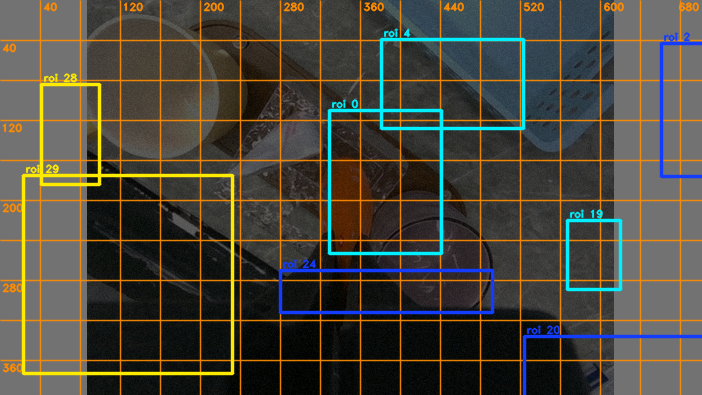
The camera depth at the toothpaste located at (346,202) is 15.3cm.
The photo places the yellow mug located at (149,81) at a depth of 25.3cm.
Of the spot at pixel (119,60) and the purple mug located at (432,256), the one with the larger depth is the purple mug located at (432,256).
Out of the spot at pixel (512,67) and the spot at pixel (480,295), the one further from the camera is the spot at pixel (512,67).
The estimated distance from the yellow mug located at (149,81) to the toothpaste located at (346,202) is 19.1cm.
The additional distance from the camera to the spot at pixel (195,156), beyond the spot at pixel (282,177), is 10.5cm.
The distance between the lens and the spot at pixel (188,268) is 38.9cm.
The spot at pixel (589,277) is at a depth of 38.5cm.
